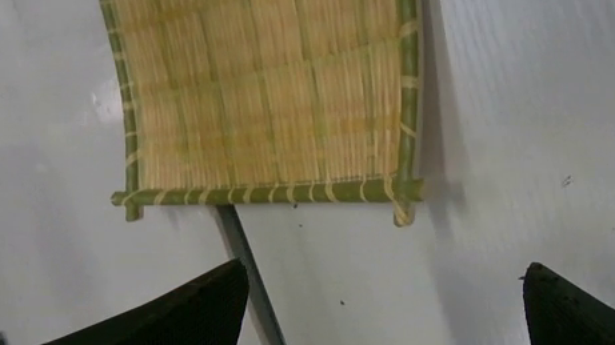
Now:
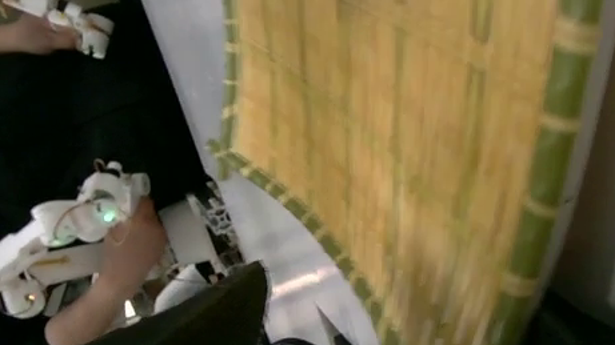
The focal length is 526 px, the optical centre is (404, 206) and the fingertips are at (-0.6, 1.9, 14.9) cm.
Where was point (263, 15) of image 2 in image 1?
[164, 58]
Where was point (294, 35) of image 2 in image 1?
[198, 51]
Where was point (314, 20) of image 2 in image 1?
[218, 27]
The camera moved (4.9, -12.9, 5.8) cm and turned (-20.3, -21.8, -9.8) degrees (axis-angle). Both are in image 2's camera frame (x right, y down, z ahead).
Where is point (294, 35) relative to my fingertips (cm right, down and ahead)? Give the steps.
Match in image 1: (198, 51)
Lens distortion: small
Corrected for the turn = (198, 51) rotated by (20.3, 21.8, 9.8) degrees = (440, -188)
Parallax in y = -188 - 35 = -223 px
Pixels from centre = -188 - 206 = -394 px
Depth = (focal length * move down - pixels from centre * move ahead) / parallax = (526 * (-12.9) - (-394) * 5.8) / (-223) = (-6785.4 - (-2285.2)) / (-223) = -4500.2 / (-223) = 20.2 cm
Right of the camera = (x - centre x) * depth / focal length = (294 - 404) * 20.2 / 526 = -4.2 cm
Down from the camera = (y - centre y) * depth / focal length = (35 - 206) * 20.2 / 526 = -6.6 cm
From the fingertips = (right, down, depth) - fingertips = (-4.2, -6.6, 20.2) - (-0.6, 1.9, 14.9) = (-3.6, -8.5, 5.3) cm
If I closed now, would that point be between the fingertips? no
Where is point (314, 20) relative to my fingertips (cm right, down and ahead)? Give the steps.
Match in image 1: (218, 27)
Lens distortion: small
Corrected for the turn = (218, 27) rotated by (20.3, 21.8, 9.8) degrees = (466, -222)
Parallax in y = -222 - 20 = -242 px
Pixels from centre = -222 - 206 = -428 px
Depth = (focal length * move down - pixels from centre * move ahead) / parallax = (526 * (-12.9) - (-428) * 5.8) / (-242) = (-6785.4 - (-2482.4)) / (-242) = -4303 / (-242) = 17.8 cm
Right of the camera = (x - centre x) * depth / focal length = (314 - 404) * 17.8 / 526 = -3.0 cm
Down from the camera = (y - centre y) * depth / focal length = (20 - 206) * 17.8 / 526 = -6.3 cm
From the fingertips = (right, down, depth) - fingertips = (-3.0, -6.3, 17.8) - (-0.6, 1.9, 14.9) = (-2.4, -8.2, 2.9) cm
If I closed now, would that point be between the fingertips? no
